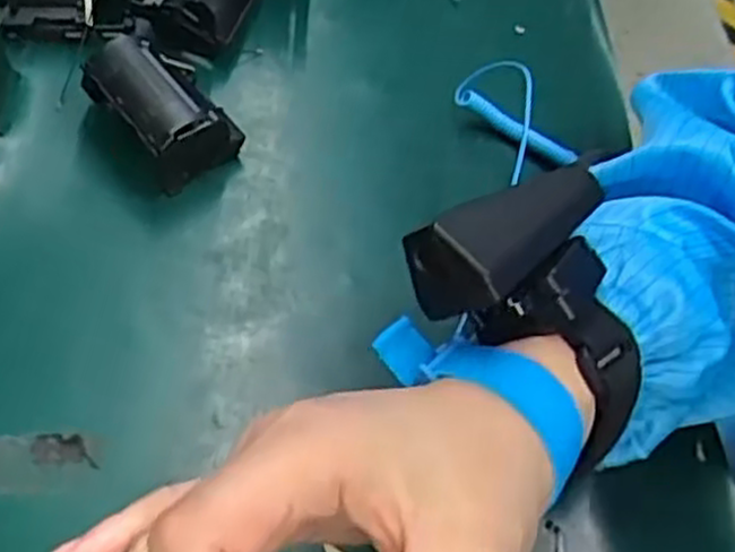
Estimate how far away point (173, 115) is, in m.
0.370
